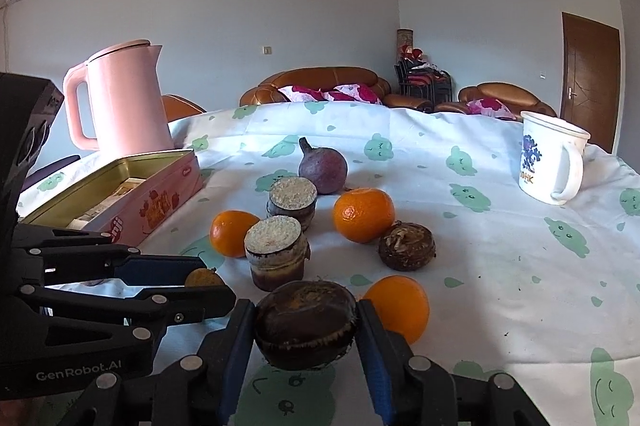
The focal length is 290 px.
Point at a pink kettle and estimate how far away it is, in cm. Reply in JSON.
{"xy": [120, 76], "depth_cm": 35.2}
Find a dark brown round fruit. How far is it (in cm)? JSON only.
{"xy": [406, 245], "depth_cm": 18.4}
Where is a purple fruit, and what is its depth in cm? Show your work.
Location: (324, 166)
Edge pixels: (301, 161), (345, 178)
Size in the image = √((345 − 301)² + (178 − 161)²) = 47 px
Physical size ≈ 4.7 cm
Depth = focal length × physical size ÷ size in the image = 290 × 4.7 ÷ 47 = 29.0 cm
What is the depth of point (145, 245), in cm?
24.3
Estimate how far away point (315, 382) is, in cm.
12.7
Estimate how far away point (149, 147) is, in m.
0.435
